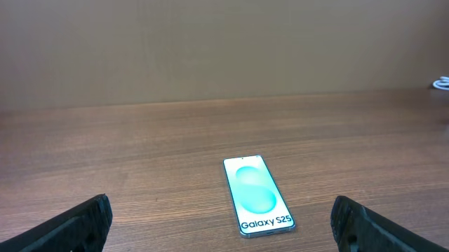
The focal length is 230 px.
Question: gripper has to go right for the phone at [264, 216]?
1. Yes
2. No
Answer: 1. Yes

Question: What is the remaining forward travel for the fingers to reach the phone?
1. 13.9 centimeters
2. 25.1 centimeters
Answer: 1. 13.9 centimeters

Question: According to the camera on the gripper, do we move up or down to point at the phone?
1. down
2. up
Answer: 1. down

